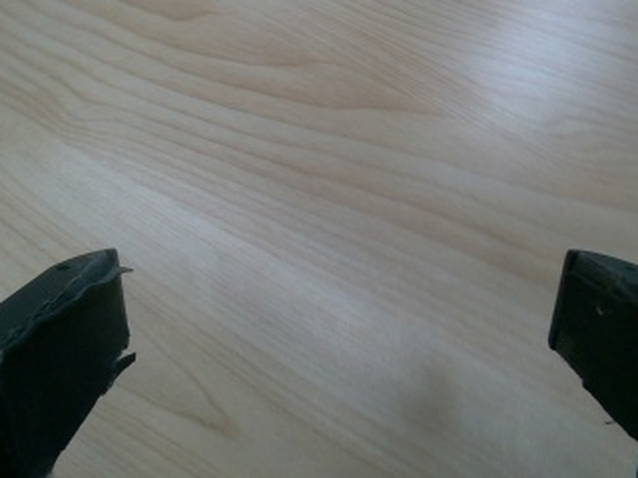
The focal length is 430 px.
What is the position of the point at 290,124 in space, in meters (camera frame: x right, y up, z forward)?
(-0.011, 0.042, 0.159)

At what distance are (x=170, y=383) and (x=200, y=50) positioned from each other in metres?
0.129

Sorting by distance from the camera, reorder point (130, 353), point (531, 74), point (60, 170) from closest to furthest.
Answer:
point (130, 353)
point (60, 170)
point (531, 74)

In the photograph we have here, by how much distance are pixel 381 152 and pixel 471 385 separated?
82 mm

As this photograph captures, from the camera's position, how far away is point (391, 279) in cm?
13.5

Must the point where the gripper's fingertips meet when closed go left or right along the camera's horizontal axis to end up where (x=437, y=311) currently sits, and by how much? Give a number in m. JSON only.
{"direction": "right", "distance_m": 0.031}

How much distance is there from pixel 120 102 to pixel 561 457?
181mm

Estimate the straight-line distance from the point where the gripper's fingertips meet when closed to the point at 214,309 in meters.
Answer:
0.041

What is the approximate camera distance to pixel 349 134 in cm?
15.9

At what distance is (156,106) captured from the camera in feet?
0.520

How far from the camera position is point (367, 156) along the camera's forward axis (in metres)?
0.156

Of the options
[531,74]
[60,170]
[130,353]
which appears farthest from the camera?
[531,74]

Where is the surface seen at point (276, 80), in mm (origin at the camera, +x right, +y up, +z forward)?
(-17, 62, 168)

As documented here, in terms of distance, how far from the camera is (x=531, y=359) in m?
0.128

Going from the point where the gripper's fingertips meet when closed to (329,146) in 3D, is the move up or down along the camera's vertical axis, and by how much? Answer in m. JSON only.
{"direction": "up", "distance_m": 0.040}

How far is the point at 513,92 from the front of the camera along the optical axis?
0.573ft

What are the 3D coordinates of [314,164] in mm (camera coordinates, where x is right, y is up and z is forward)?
(-2, 26, 152)

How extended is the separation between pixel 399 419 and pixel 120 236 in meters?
0.100

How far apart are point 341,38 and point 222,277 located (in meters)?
0.115

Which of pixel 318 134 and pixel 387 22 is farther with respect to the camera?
pixel 387 22

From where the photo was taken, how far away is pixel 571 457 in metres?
0.117

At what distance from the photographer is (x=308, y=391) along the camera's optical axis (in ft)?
0.390

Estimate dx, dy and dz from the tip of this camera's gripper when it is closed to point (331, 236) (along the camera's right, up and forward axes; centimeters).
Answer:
(0.0, 0.7, 2.8)

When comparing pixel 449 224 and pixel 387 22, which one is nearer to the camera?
pixel 449 224

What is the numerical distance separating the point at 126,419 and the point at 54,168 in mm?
88

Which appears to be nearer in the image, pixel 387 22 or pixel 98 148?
pixel 98 148

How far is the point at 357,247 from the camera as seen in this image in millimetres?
139
